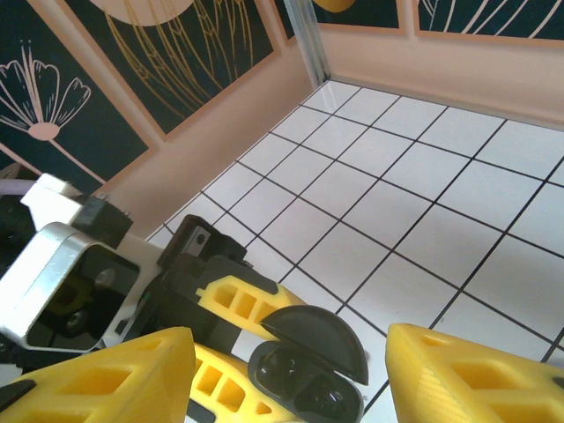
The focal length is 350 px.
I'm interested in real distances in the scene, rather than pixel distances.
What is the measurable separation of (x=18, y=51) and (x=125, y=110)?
0.170 metres

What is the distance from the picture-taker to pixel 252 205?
644 mm

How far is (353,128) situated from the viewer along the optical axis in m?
0.678

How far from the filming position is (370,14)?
2.147 ft

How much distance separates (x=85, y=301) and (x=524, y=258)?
1.511 feet

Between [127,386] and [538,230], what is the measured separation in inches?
19.78

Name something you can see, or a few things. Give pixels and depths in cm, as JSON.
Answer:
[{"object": "black charging case", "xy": [304, 392], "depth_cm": 13.3}]

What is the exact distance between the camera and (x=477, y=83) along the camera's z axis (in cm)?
59.2

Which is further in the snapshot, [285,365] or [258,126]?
[258,126]

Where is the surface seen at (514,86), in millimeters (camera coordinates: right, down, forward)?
(370, -204, 548)

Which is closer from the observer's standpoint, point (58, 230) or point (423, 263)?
point (58, 230)

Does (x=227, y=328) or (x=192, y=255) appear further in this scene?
(x=227, y=328)

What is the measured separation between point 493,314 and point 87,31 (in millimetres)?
704

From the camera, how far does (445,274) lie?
43.5 centimetres

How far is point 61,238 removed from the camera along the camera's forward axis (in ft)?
0.410

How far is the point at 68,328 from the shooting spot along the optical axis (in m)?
0.129

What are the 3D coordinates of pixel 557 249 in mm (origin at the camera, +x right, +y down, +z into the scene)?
(324, 41, 405)

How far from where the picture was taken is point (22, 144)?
0.561 m
